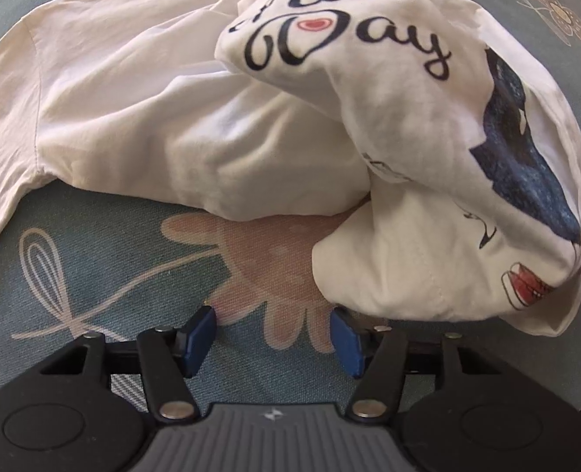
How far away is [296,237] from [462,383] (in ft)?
0.401

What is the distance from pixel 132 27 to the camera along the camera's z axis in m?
0.189

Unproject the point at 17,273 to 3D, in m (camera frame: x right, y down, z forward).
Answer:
(-0.169, 0.024, 0.149)

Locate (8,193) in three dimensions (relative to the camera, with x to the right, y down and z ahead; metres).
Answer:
(-0.186, -0.028, 0.154)

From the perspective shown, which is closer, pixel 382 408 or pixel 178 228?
pixel 382 408

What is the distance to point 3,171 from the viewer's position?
15.5 centimetres

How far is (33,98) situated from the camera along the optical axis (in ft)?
0.548

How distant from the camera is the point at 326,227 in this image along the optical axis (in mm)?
181

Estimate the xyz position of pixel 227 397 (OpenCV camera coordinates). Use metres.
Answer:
(-0.032, 0.084, 0.153)

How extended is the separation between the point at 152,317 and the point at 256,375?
0.062 meters

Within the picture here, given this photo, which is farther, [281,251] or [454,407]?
[281,251]

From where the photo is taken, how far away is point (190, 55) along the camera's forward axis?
18.2 cm

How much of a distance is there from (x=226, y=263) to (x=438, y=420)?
0.133 metres

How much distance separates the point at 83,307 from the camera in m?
0.152

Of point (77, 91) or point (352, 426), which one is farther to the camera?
point (77, 91)

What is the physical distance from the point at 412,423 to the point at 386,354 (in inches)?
1.24

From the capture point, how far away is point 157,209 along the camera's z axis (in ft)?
0.557

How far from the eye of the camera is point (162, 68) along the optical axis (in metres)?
0.178

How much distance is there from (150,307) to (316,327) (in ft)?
0.290

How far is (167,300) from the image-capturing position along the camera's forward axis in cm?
16.0

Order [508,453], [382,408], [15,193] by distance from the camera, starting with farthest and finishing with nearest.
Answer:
[15,193]
[382,408]
[508,453]

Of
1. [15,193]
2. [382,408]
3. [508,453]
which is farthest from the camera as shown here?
[15,193]

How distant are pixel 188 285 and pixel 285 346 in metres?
0.060
